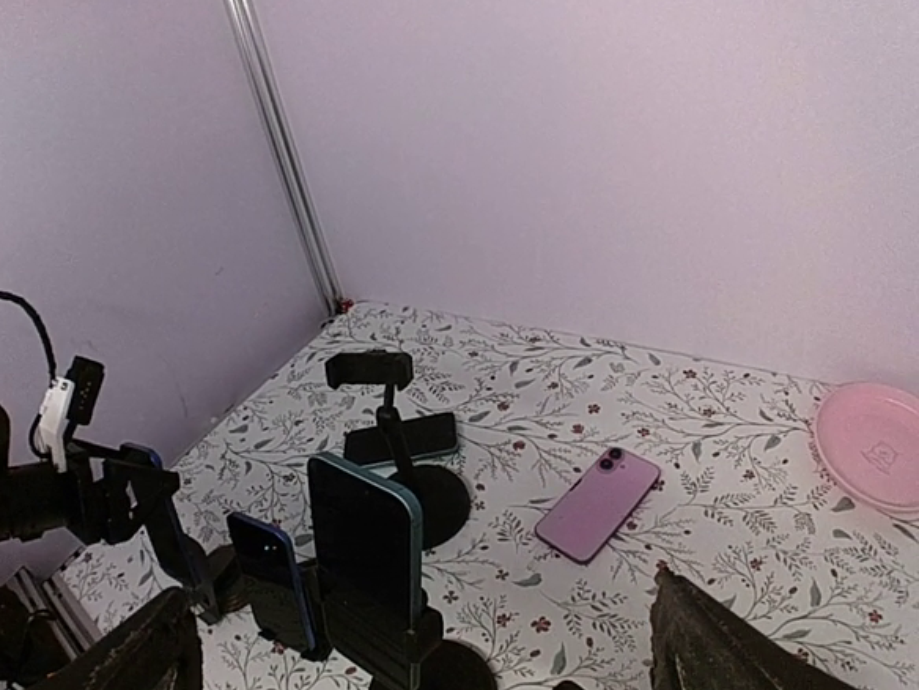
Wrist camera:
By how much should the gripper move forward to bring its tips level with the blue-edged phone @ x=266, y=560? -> The approach depth from the fingertips to the blue-edged phone @ x=266, y=560 is about 23.6 cm.
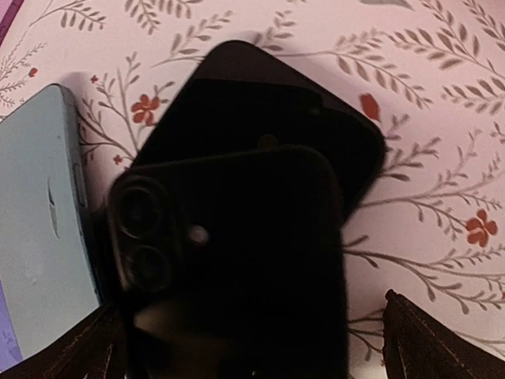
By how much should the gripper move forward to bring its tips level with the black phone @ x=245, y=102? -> The approach depth from the fingertips to the black phone @ x=245, y=102 is about 3.6 cm.
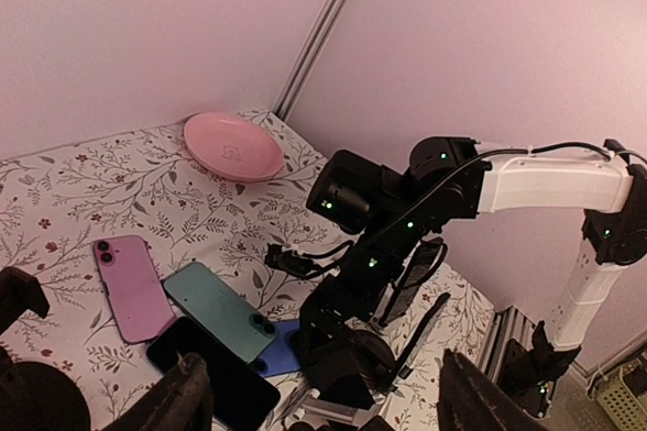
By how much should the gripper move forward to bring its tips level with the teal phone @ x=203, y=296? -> The approach depth from the fingertips to the teal phone @ x=203, y=296 is about 26.7 cm.
